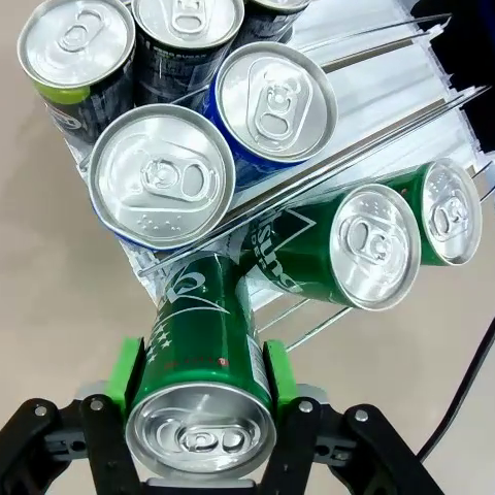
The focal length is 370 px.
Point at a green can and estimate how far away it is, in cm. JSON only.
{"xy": [199, 352], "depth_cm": 11.1}
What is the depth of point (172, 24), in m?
0.141
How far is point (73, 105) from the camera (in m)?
0.155
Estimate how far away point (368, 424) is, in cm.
9.3
